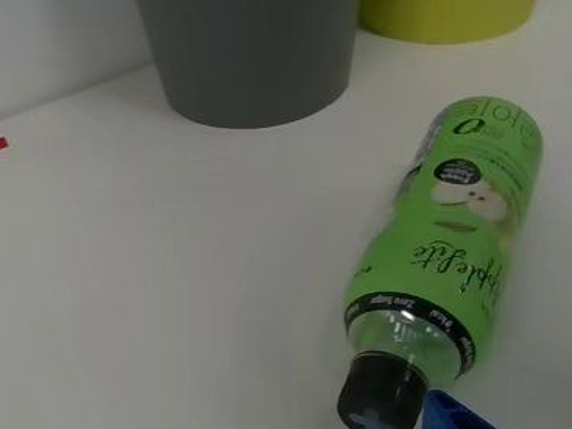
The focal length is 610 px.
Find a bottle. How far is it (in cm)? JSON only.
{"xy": [430, 290], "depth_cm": 24.4}
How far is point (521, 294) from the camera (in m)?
0.307
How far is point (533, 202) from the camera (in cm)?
35.7
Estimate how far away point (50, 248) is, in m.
0.396
